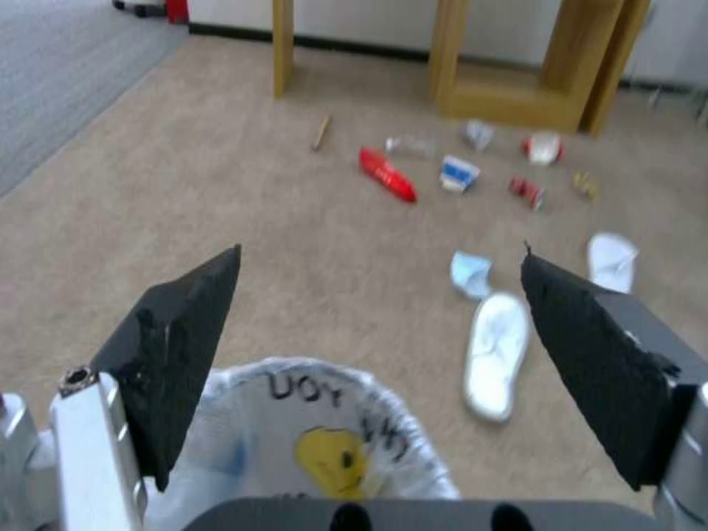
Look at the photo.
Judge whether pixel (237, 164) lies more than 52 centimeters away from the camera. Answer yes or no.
yes

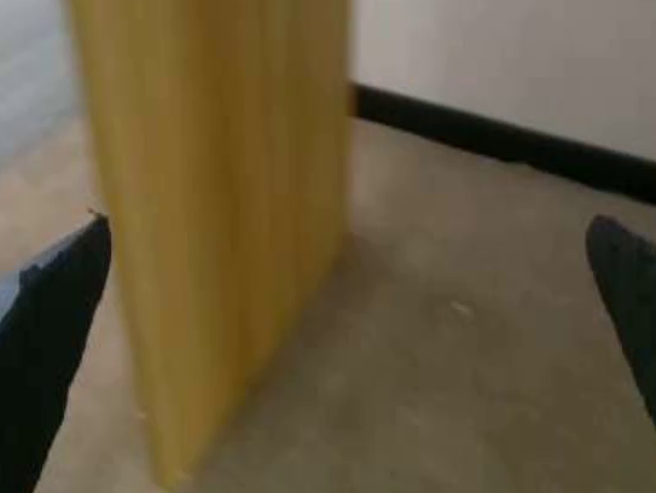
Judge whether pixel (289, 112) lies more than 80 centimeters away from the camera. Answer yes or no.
no

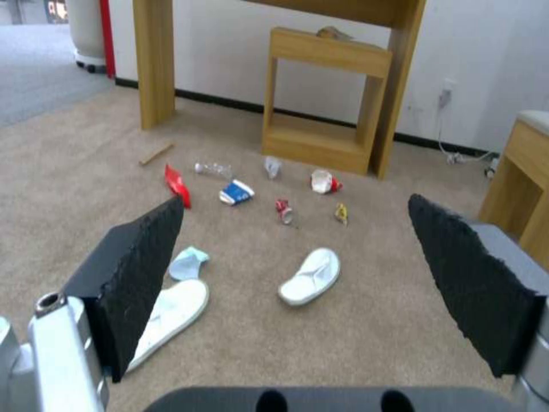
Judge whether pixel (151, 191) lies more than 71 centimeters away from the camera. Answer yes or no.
yes

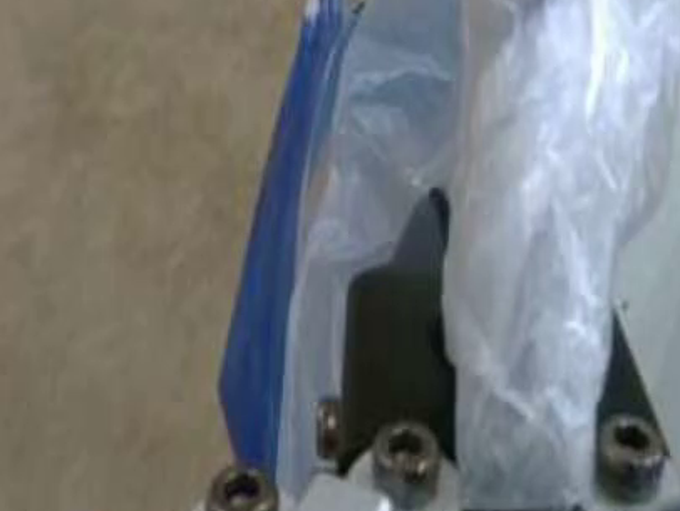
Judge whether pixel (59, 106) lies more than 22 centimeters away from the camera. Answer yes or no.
yes

